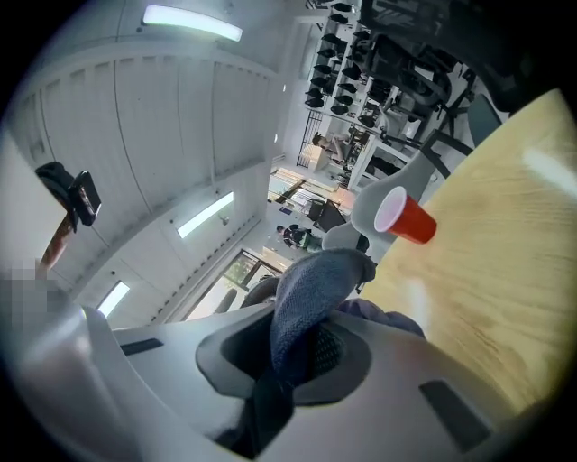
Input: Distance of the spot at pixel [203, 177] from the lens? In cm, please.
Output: 189 cm
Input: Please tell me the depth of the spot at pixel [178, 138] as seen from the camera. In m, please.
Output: 1.23 m
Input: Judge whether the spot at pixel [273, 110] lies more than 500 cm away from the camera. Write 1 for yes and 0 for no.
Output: 0
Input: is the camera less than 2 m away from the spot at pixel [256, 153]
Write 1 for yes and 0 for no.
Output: 0
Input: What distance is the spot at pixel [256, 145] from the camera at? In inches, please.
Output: 99 in
